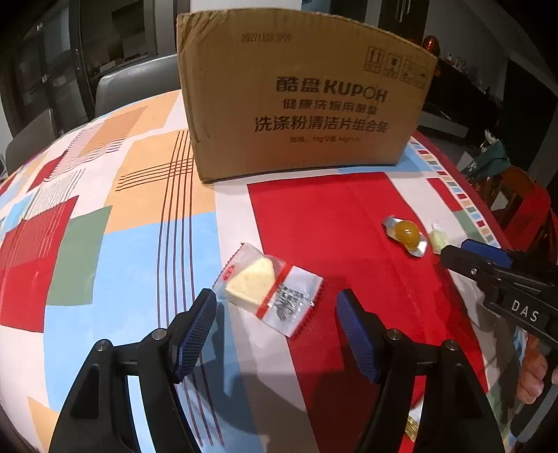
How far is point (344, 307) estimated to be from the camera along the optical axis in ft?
0.351

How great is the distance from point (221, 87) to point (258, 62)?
0.101ft

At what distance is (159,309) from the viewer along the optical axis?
0.120m

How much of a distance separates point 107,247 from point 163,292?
7.6 centimetres

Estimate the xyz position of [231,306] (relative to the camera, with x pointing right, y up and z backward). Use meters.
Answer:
(-0.028, -0.043, -0.127)

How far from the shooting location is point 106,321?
0.355 ft

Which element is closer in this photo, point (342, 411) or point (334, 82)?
point (342, 411)

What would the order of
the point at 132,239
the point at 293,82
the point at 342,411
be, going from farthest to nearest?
1. the point at 132,239
2. the point at 293,82
3. the point at 342,411

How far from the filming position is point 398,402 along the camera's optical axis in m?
0.041

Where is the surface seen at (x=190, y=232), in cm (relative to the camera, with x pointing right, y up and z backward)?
(-6.6, 0.3, -15.7)

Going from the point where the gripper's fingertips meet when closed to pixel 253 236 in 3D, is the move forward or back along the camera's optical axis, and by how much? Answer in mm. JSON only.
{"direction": "forward", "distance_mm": 28}

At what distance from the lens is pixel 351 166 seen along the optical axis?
21.8cm

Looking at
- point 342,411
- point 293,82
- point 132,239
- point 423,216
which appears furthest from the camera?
point 423,216

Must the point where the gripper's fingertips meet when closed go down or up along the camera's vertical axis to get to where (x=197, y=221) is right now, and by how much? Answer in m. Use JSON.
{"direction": "up", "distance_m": 0.048}

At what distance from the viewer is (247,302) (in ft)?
0.398

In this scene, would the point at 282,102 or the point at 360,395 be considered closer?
the point at 360,395

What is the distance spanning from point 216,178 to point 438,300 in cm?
22.0

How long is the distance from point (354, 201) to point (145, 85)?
1.969 feet

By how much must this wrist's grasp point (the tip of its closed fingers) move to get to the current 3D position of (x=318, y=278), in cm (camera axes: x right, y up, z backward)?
(2.6, 0.9, -0.1)

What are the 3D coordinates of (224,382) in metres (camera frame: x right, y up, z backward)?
(-0.030, -0.083, -0.099)

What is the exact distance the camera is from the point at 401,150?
8.15 inches

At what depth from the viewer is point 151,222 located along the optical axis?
0.160m

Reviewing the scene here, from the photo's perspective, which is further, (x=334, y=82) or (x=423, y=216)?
(x=423, y=216)

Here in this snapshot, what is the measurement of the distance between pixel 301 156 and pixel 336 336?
0.504ft

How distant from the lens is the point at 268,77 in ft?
0.390

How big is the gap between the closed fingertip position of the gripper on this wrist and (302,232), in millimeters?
54

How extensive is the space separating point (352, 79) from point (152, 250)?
0.206 m
